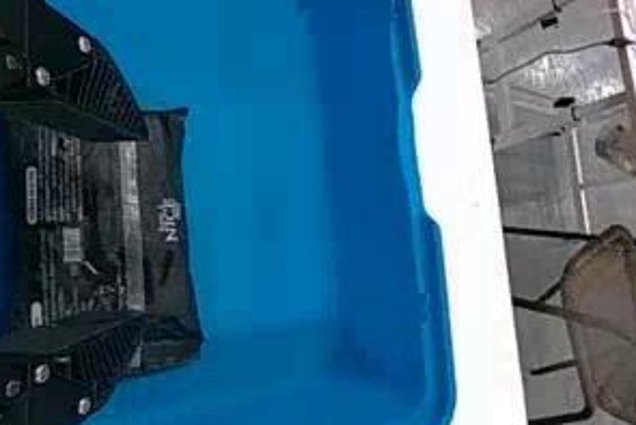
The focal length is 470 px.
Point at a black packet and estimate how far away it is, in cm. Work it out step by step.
Location: (95, 190)
Opposite edges: (17, 246), (187, 240)
Size in the image = √((187 - 17)² + (246 - 240)²) = 170 px
Actual size ≈ 7.4 cm
Distance from the camera = focal length × actual size / size in the image = 470 × 7.4 / 170 = 20.5 cm
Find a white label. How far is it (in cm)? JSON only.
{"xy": [72, 231], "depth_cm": 20.5}
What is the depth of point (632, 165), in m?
1.23
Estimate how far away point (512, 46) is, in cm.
202.3
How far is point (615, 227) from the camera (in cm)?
128.5
